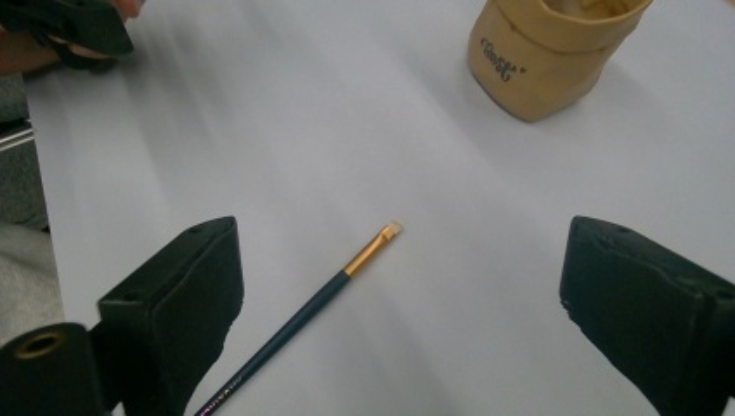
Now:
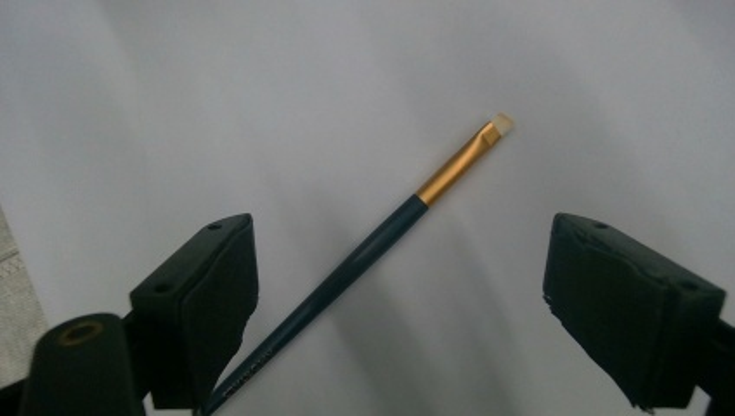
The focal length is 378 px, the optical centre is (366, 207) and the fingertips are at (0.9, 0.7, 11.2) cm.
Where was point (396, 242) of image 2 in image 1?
[331, 302]
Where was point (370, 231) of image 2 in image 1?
[313, 296]
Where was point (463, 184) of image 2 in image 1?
[374, 264]
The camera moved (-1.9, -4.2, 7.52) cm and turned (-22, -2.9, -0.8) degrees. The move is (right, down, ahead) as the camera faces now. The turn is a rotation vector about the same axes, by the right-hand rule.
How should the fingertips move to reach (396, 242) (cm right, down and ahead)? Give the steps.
Same point in image 1: (331, 302)
Lens distortion: small
Without the rotation = (331, 302) rotated by (22, 2.9, 0.8) degrees = (351, 154)
Parallax in y = 154 − 242 = -88 px
Pixels from centre = 154 − 207 = -53 px
Depth = (focal length × move down − pixels from centre × move ahead) ÷ parallax = (378 × (-4.2) − (-53) × 7.52) ÷ (-88) = (-1587.6 − (-398.56)) ÷ (-88) = -1189.04 ÷ (-88) = 13.5 cm
Right of the camera = (x − centre x) × depth ÷ focal length = (396 − 366) × 13.5 ÷ 378 = 1.1 cm
Down from the camera = (y − centre y) × depth ÷ focal length = (242 − 207) × 13.5 ÷ 378 = 1.2 cm
Offset = (right, down, depth) − fingertips = (1.1, 1.2, 13.5) − (0.9, 0.7, 11.2) = (0.2, 0.5, 2.3) cm
Would the fingertips close on that exact spot? no
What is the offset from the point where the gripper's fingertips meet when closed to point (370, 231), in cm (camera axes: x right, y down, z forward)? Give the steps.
Same point in image 1: (313, 296)
Lens distortion: small
Without the rotation = (313, 296) rotated by (22, 2.9, 0.8) degrees = (333, 148)
Parallax in y = 148 − 231 = -83 px
Pixels from centre = 148 − 207 = -59 px
Depth = (focal length × move down − pixels from centre × move ahead) ÷ parallax = (378 × (-4.2) − (-59) × 7.52) ÷ (-83) = (-1587.6 − (-443.68)) ÷ (-83) = -1143.92 ÷ (-83) = 13.8 cm
Right of the camera = (x − centre x) × depth ÷ focal length = (370 − 366) × 13.8 ÷ 378 = 0.1 cm
Down from the camera = (y − centre y) × depth ÷ focal length = (231 − 207) × 13.8 ÷ 378 = 0.9 cm
Offset = (right, down, depth) − fingertips = (0.1, 0.9, 13.8) − (0.9, 0.7, 11.2) = (-0.8, 0.2, 2.6) cm
Would the fingertips close on that exact spot? no
